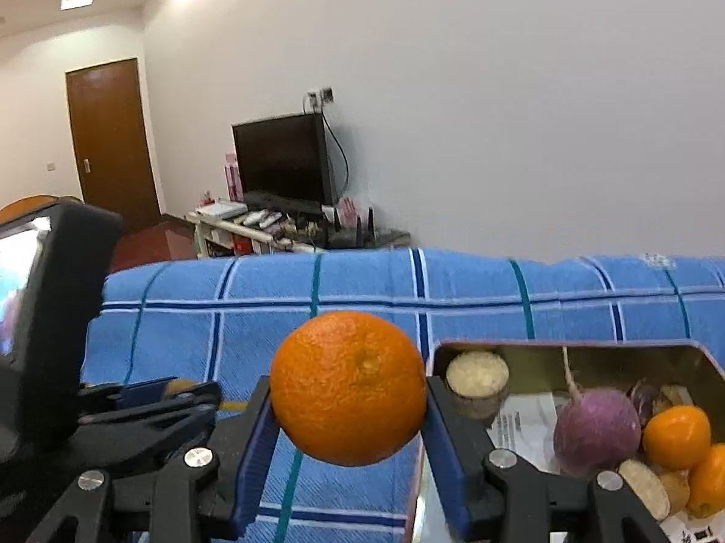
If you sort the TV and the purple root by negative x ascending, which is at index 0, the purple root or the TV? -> the purple root
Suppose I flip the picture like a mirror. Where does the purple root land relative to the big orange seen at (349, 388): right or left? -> left
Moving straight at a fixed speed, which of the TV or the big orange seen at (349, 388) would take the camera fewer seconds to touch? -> the big orange
